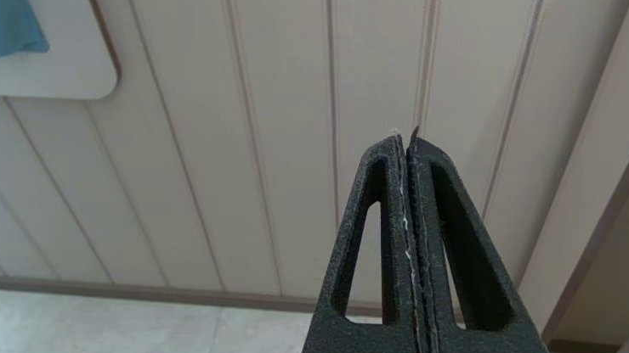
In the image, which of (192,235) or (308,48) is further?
(192,235)

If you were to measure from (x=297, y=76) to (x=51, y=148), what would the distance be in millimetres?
433

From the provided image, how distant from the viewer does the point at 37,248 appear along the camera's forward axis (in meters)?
1.124

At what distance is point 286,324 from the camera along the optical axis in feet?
3.771

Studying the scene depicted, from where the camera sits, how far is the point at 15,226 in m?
1.078

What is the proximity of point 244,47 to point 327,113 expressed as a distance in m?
0.147

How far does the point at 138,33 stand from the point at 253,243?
448 millimetres

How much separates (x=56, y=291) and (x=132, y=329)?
0.667 ft

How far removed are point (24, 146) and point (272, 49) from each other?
1.508ft

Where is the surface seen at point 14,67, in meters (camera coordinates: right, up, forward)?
(-0.398, 0.146, 0.771)

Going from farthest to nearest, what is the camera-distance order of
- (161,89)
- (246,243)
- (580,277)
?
(246,243), (161,89), (580,277)

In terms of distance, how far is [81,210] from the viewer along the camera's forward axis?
3.325ft

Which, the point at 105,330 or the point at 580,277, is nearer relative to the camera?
the point at 580,277

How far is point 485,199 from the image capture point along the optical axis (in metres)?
0.864

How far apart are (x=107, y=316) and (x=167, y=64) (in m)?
0.655

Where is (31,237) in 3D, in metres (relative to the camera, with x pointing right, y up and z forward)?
(-0.533, -0.116, 1.096)

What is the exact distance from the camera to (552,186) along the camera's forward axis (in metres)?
0.817

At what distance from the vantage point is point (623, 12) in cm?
60.2

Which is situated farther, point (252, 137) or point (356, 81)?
point (252, 137)

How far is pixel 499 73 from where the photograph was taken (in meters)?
0.689

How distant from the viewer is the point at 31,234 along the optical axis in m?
1.091

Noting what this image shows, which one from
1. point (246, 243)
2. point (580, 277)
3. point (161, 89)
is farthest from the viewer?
point (246, 243)

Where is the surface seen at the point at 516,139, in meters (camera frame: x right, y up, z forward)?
(0.288, 0.052, 0.764)
